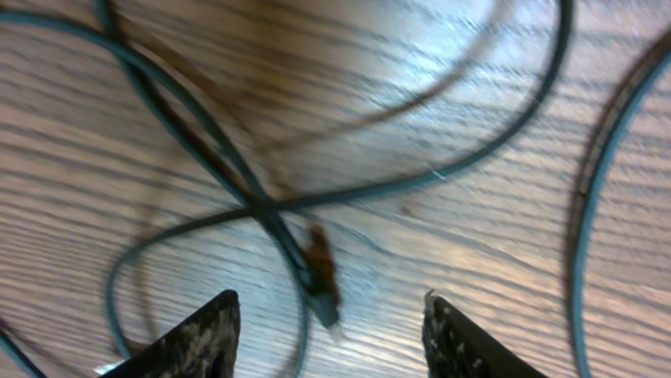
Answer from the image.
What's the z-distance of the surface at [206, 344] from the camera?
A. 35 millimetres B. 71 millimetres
B
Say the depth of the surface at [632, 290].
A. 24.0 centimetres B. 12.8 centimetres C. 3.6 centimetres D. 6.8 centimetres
B
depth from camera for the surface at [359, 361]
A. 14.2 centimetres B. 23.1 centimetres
A
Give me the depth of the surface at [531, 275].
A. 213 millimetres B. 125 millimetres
B
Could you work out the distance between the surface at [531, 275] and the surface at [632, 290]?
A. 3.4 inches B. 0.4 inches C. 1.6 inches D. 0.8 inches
C
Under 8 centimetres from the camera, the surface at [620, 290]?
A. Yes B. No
B
